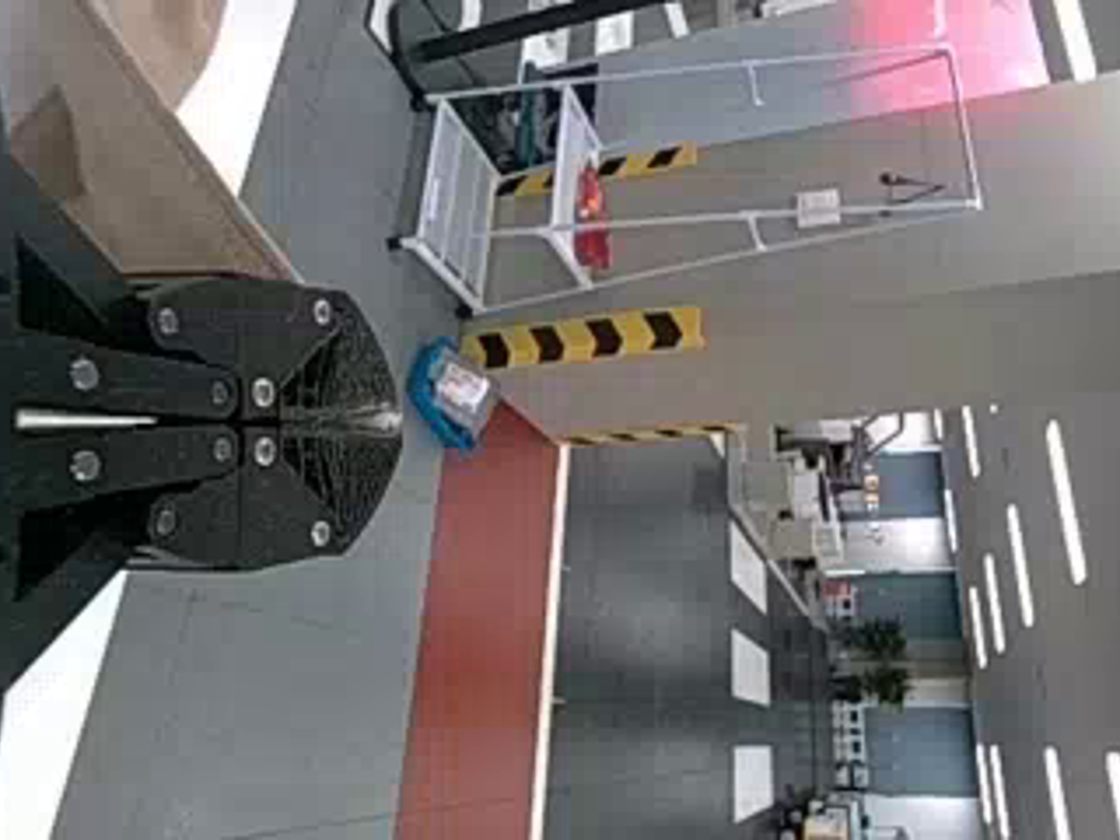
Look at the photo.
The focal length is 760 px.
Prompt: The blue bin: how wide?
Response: ~0.29 m

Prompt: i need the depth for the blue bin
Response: ~2.17 m

